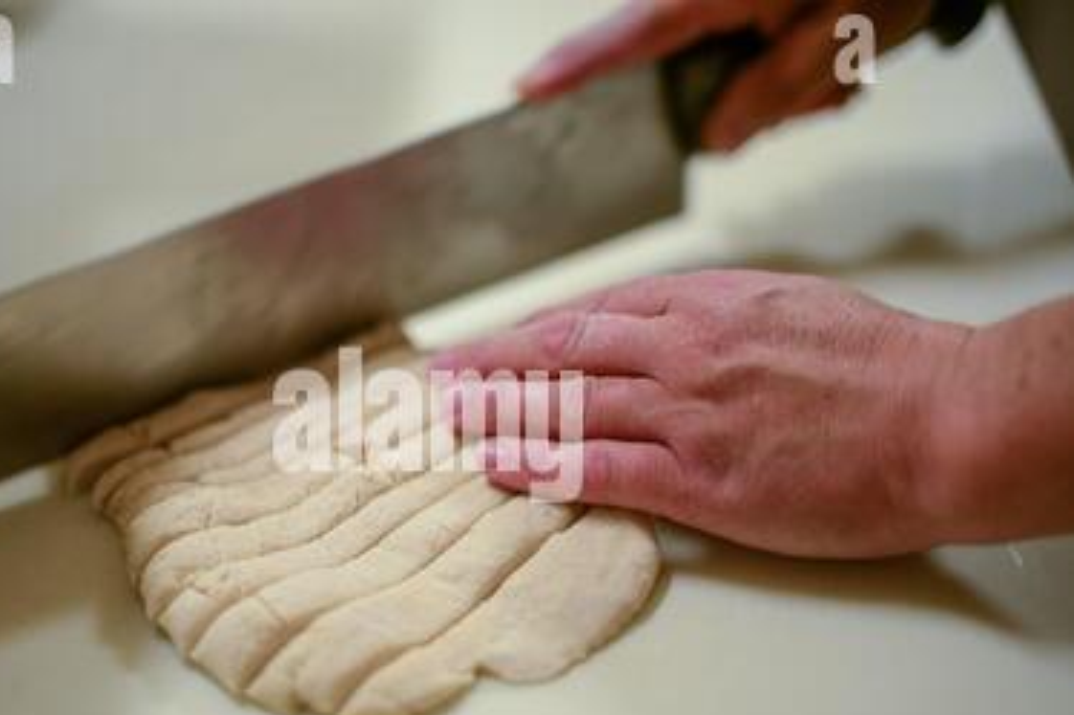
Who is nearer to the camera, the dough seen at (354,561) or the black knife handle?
dough
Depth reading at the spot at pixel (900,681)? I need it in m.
0.600
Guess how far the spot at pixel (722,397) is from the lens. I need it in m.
0.629
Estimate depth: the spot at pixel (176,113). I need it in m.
0.836
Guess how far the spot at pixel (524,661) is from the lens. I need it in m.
0.604
